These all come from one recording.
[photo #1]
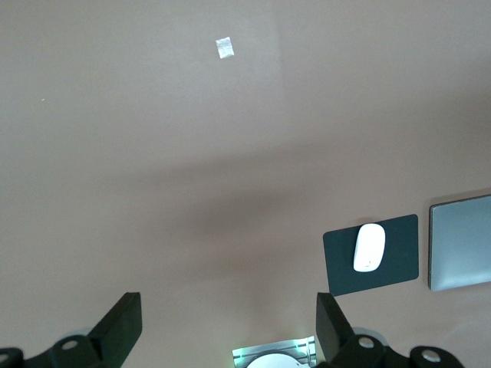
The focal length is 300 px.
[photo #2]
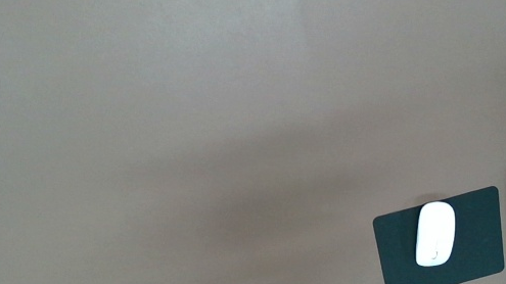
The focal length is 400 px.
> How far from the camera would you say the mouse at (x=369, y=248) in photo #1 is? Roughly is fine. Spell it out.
sixty-two centimetres
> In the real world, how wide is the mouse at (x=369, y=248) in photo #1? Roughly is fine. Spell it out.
six centimetres
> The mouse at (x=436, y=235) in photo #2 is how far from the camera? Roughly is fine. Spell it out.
sixty-two centimetres
